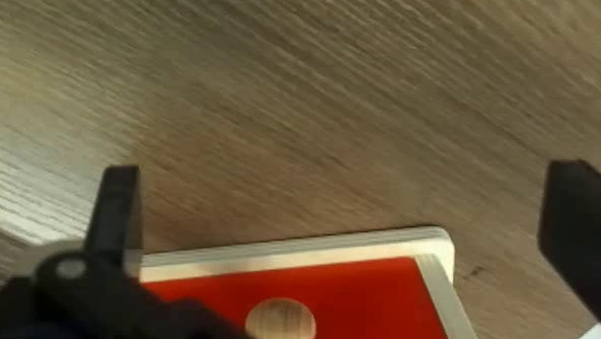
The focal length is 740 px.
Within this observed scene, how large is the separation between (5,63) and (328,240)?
0.146 meters

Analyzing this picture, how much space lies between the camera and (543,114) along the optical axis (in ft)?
0.961

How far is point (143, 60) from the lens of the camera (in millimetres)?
261

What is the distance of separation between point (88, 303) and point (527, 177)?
238mm

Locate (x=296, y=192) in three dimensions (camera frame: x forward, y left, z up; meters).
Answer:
(0.302, 0.002, -0.009)

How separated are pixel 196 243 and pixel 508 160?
0.130 metres

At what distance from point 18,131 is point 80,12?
56mm

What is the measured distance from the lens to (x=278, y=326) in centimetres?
25.2

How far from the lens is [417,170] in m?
0.302

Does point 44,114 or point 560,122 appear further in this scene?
point 560,122

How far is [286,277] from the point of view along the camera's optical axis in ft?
0.990

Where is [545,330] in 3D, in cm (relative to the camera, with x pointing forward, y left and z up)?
(36.3, -11.1, -7.3)

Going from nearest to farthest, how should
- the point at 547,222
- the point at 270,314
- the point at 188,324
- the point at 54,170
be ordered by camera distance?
the point at 188,324 < the point at 547,222 < the point at 270,314 < the point at 54,170

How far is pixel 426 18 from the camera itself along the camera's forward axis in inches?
10.42

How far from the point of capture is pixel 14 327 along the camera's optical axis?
108 mm

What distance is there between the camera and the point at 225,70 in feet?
0.876

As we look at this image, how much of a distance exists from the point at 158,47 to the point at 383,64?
8.2 centimetres

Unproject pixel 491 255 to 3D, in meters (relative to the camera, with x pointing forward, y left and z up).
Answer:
(0.333, -0.080, -0.036)

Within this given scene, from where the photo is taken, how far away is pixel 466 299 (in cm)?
34.7

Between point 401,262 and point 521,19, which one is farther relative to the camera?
point 401,262

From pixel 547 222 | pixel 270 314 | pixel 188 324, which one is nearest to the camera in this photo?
pixel 188 324

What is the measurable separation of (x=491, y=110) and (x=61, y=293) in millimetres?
215

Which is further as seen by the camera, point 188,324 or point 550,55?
point 550,55
